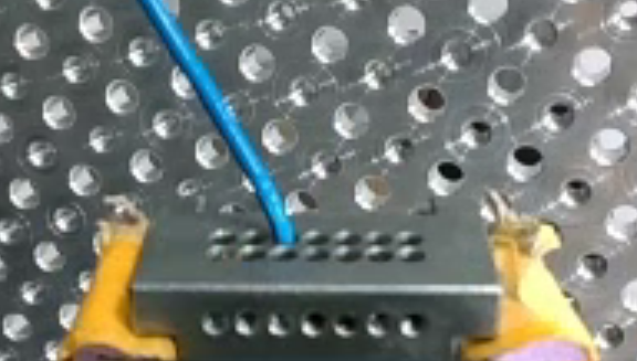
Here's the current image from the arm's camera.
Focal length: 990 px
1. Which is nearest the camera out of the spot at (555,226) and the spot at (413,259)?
the spot at (413,259)
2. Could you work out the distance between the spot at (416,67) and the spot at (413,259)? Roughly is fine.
0.13 meters
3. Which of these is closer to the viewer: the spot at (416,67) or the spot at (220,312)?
the spot at (220,312)
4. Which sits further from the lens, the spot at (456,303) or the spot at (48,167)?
the spot at (48,167)
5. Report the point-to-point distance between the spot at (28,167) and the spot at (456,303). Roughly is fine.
0.19 meters
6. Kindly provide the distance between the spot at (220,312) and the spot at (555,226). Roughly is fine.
0.15 meters
